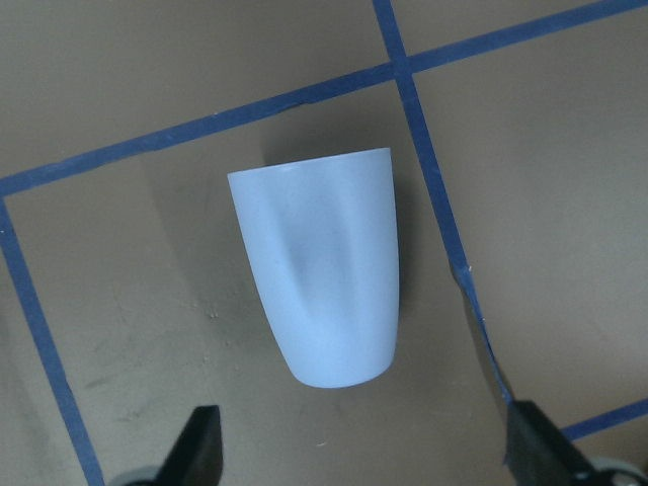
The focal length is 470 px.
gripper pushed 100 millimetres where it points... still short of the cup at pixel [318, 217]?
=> no
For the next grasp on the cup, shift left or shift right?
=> left
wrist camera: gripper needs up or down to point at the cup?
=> up
